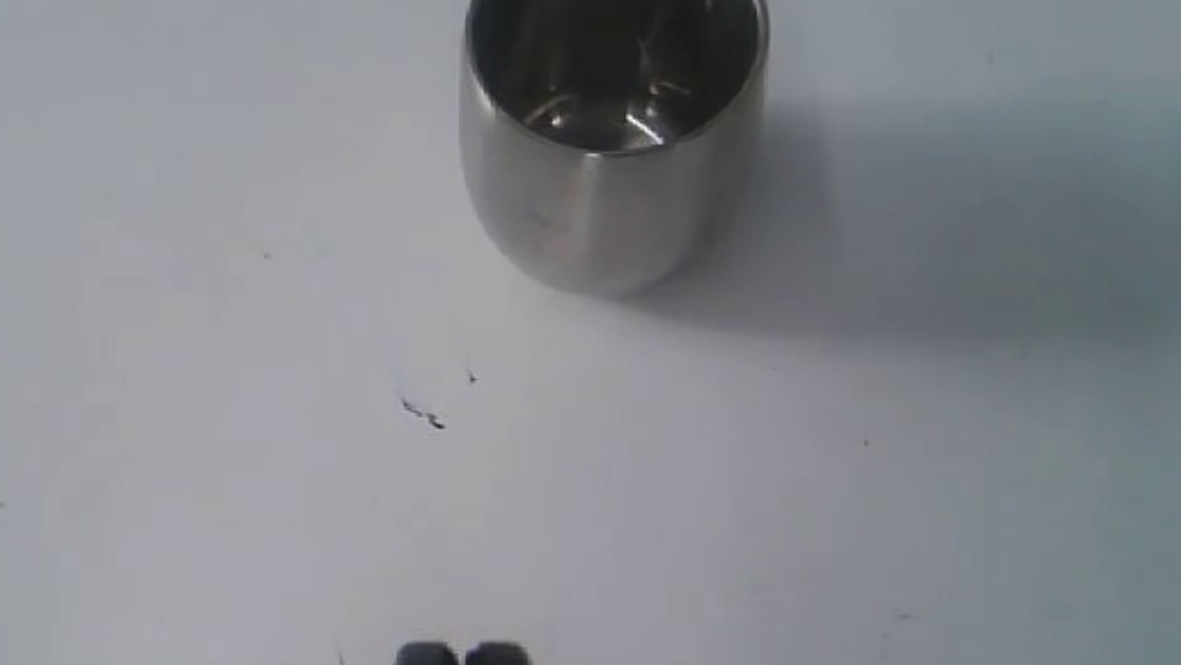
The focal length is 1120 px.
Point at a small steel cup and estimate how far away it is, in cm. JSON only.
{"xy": [618, 40], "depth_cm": 29.8}
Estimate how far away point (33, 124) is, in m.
0.361
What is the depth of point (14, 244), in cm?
34.4
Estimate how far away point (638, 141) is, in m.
0.322
